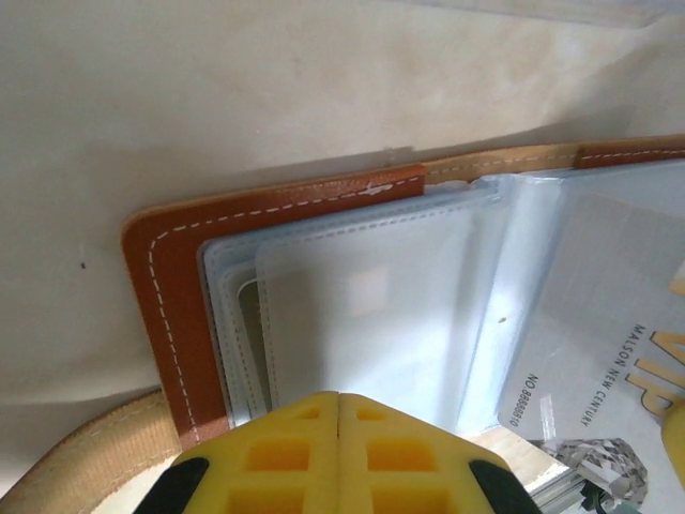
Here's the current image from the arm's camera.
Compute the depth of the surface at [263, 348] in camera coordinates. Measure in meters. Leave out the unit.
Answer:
0.085
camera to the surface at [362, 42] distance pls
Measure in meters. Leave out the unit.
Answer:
0.071
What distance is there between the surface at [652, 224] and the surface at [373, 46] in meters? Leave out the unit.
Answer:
0.068
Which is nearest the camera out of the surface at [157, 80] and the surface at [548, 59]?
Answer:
surface at [157, 80]
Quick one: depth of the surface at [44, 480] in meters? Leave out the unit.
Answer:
0.080
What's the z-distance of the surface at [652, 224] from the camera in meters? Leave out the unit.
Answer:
0.087
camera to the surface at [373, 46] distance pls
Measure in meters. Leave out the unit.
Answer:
0.073
